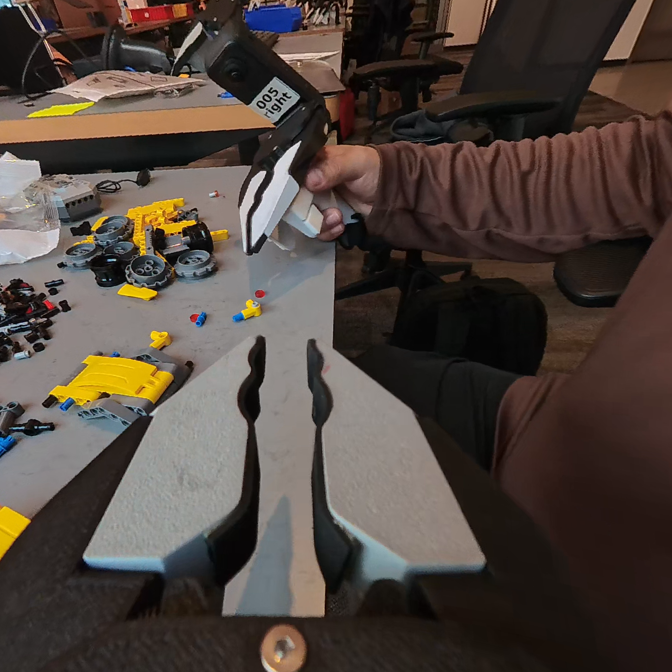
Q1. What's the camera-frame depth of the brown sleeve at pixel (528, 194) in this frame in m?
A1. 0.405 m

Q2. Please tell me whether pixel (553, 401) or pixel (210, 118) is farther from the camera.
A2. pixel (210, 118)

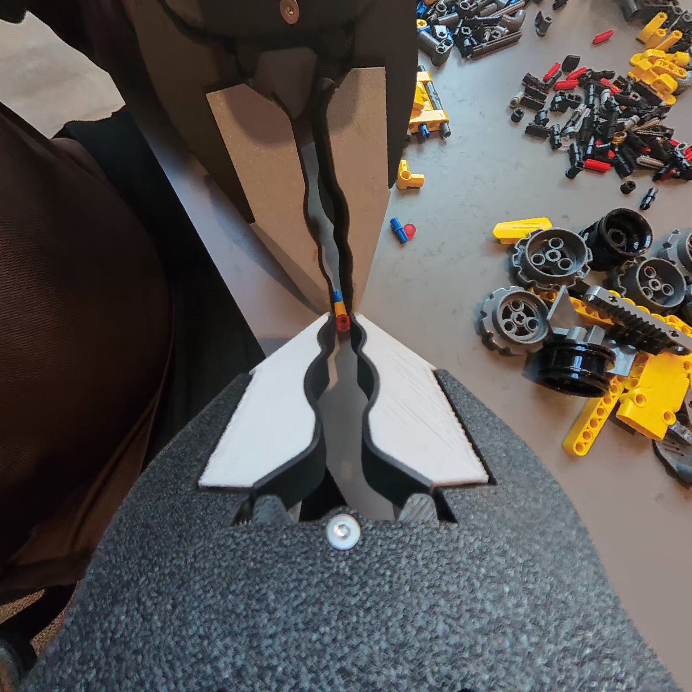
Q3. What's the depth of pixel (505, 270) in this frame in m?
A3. 0.179 m

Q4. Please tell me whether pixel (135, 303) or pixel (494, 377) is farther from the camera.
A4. pixel (135, 303)

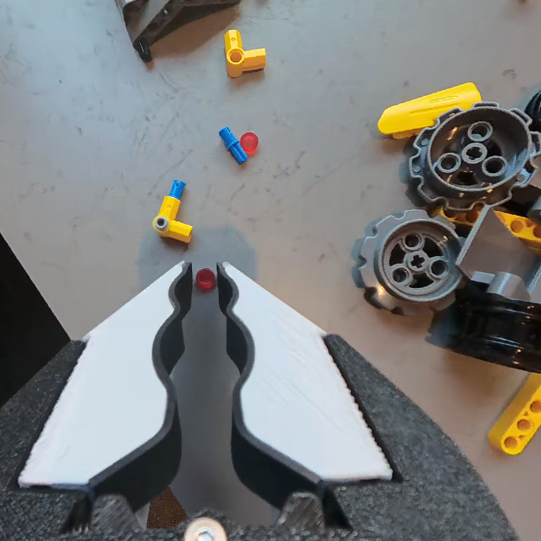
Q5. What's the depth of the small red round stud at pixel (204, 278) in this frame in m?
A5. 0.153 m

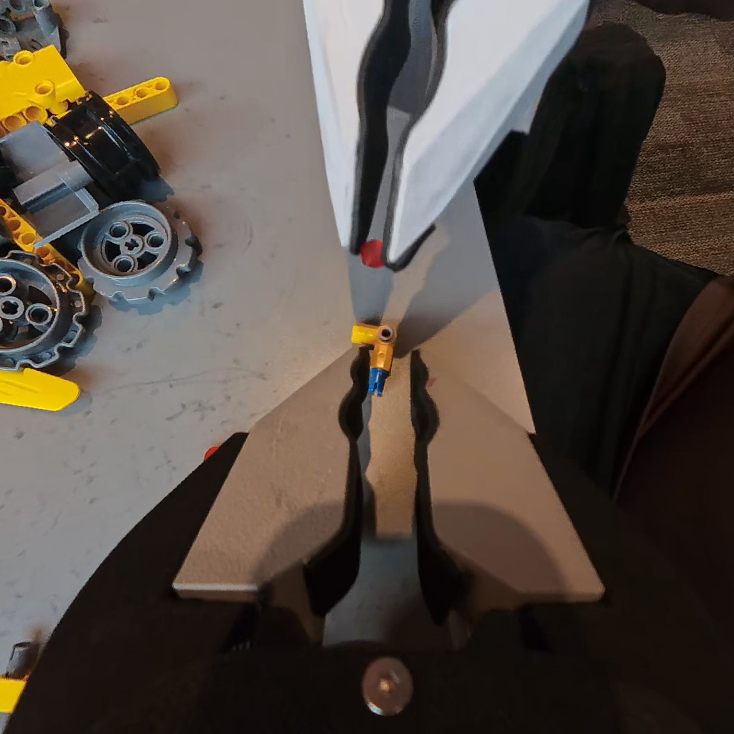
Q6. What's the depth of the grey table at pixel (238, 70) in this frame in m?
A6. 0.195 m

